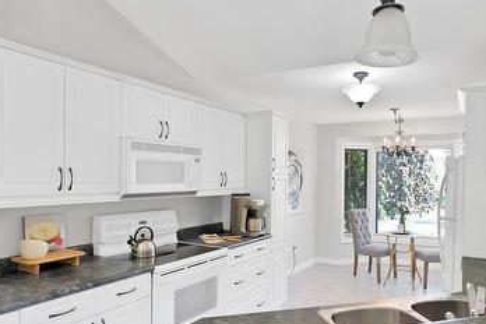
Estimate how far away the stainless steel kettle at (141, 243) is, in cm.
301.2
